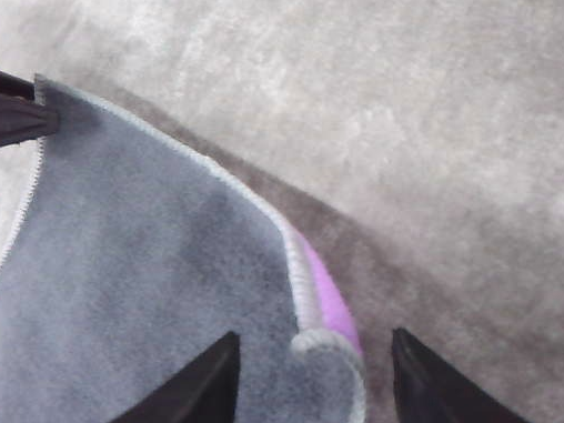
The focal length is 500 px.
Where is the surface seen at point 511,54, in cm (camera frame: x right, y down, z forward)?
(6.7, -4.6, 14.5)

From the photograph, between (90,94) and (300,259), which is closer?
(300,259)

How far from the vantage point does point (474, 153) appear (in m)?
0.14

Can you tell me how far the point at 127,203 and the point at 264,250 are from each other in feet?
0.30

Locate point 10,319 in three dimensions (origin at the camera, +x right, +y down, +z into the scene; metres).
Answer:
(-0.145, 0.058, 0.278)

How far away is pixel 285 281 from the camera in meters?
0.17

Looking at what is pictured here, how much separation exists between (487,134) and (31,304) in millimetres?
238

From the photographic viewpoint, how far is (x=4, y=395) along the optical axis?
258 millimetres

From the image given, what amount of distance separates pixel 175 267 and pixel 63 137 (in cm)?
12.8

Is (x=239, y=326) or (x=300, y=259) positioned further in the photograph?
(x=239, y=326)

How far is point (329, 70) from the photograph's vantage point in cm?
18.8

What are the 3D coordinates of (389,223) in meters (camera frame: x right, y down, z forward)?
(0.033, 0.004, 0.154)

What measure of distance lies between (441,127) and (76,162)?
0.671 feet

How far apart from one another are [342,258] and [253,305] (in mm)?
39

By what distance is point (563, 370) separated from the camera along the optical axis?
114 millimetres

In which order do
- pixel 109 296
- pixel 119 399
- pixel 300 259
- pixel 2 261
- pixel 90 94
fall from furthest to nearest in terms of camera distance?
1. pixel 2 261
2. pixel 90 94
3. pixel 109 296
4. pixel 119 399
5. pixel 300 259

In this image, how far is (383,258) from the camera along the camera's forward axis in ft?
0.50

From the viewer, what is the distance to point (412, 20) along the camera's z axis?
0.559 feet

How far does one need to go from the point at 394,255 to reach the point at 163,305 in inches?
4.06

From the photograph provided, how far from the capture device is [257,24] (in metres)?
0.22

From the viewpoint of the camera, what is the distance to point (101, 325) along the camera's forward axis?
0.747 feet

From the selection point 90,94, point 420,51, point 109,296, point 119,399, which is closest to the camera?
point 420,51

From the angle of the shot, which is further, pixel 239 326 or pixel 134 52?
pixel 134 52
